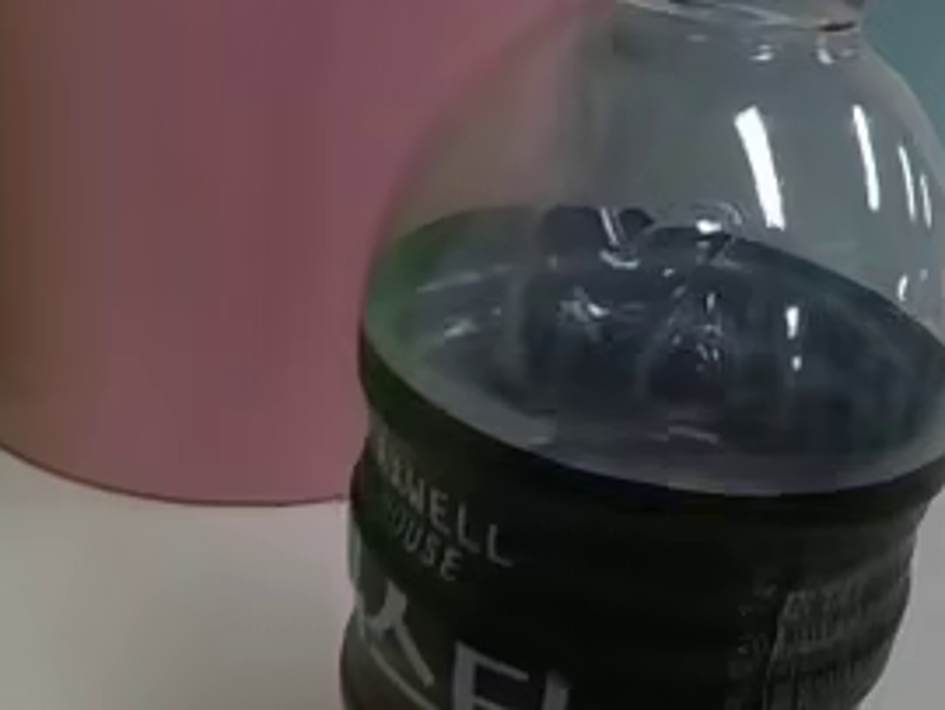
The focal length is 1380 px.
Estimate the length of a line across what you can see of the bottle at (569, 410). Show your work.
Physical size ≈ 6.2 cm
Edge pixels: (363, 369), (939, 484)
Size in pixels = √((939 − 363)² + (484 − 369)²) = 587 px
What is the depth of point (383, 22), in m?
0.269
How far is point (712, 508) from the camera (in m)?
0.130
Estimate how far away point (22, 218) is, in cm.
28.8
